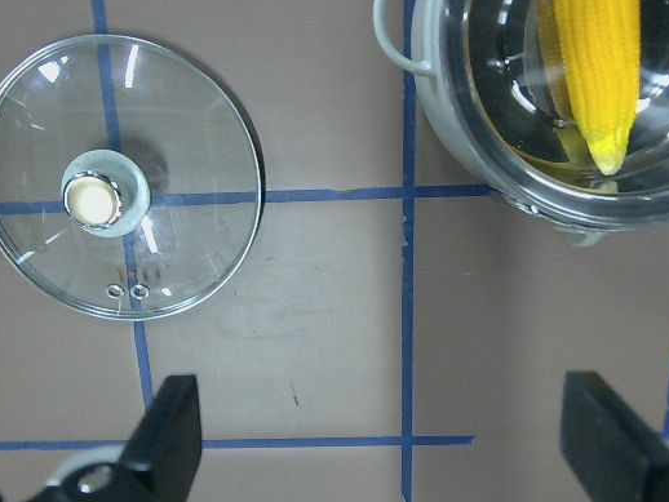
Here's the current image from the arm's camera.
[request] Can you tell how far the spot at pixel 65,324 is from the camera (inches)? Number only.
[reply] 21.4
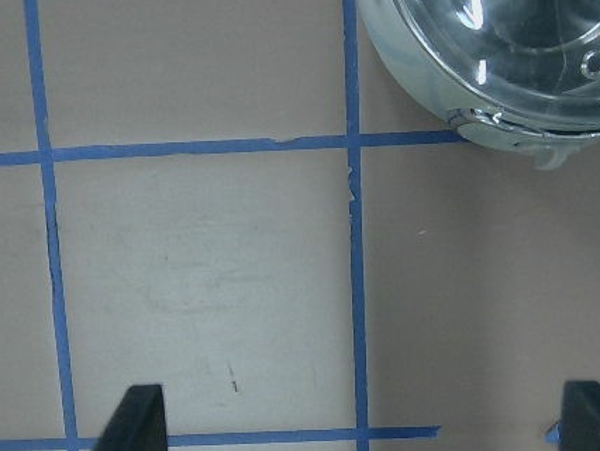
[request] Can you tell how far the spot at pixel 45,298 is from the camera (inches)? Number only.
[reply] 20.8
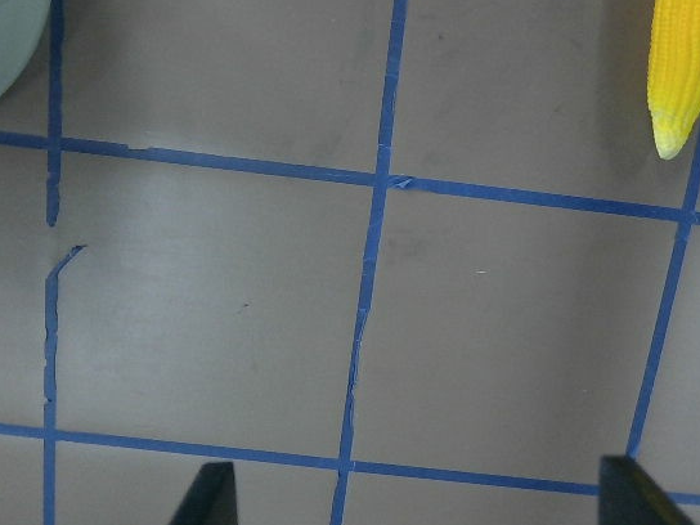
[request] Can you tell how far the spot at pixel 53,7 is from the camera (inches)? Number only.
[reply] 16.8
